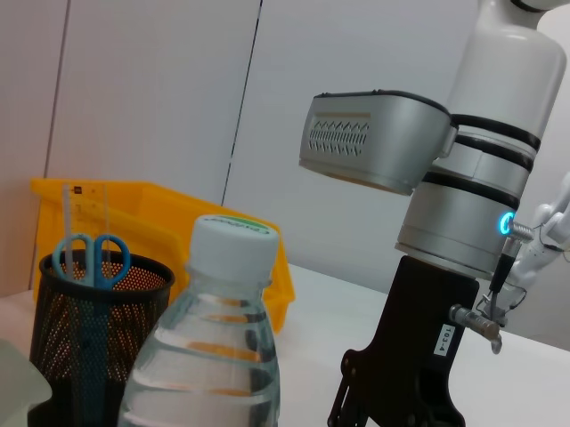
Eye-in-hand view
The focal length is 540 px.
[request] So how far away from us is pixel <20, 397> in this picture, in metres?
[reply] 0.30 metres
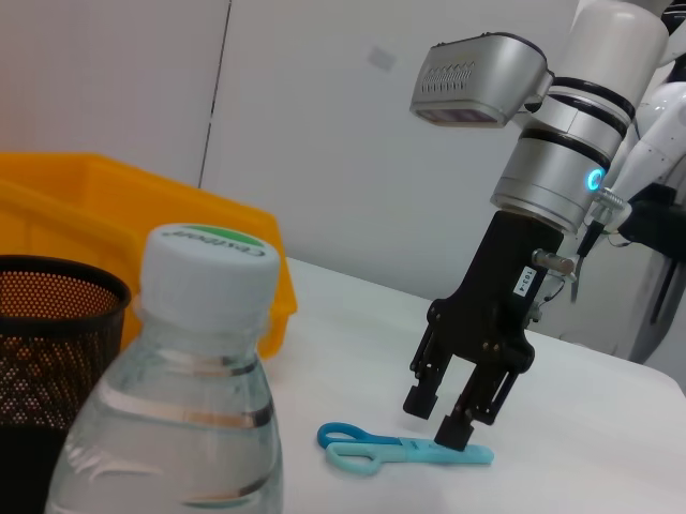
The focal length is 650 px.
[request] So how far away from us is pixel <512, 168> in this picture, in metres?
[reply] 0.39 metres
